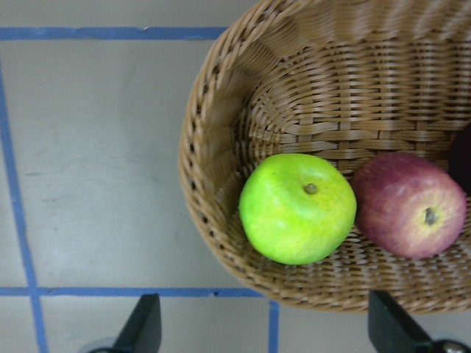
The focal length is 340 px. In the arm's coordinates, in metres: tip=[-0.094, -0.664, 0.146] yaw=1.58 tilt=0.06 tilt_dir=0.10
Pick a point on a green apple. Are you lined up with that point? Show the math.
Green apple: pixel (298, 202)
Going straight down, the gripper lands at: (253, 238)
Error right in the image ≈ 0.030 m
Error up in the image ≈ 0.027 m
Image right, in the arm's axes = (cos(yaw), sin(yaw)) = (cos(1.58), sin(1.58)) = (-0.009, 1.000)
Image up, in the arm's axes = (-sin(yaw), cos(yaw)) = (-1.000, -0.009)
Move = error right × image right + error up × image up = 0.030 × (-0.009, 1.000) + 0.027 × (-1.000, -0.009) = (-0.027, 0.030) m
New position = tip + move = (-0.094, -0.664) + (-0.027, 0.030) = (-0.121, -0.634) m
Length of the move = √((-0.027)² + 0.030²) = 0.040 m
Lined up (within 0.02 m)? 0.040 ≥ 0.02, so no
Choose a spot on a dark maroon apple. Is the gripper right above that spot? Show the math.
Dark maroon apple: pixel (411, 212)
Going straight down, the gripper lands at: (253, 238)
Error right in the image ≈ 0.109 m
Error up in the image ≈ 0.016 m
Image right, in the arm's axes = (cos(yaw), sin(yaw)) = (cos(1.58), sin(1.58)) = (-0.009, 1.000)
Image up, in the arm's axes = (-sin(yaw), cos(yaw)) = (-1.000, -0.009)
Move = error right × image right + error up × image up = 0.109 × (-0.009, 1.000) + 0.016 × (-1.000, -0.009) = (-0.017, 0.109) m
New position = tip + move = (-0.094, -0.664) + (-0.017, 0.109) = (-0.111, -0.555) m
Length of the move = √((-0.017)² + 0.109²) = 0.110 m
Lined up (within 0.02 m)? 0.110 ≥ 0.02, so no
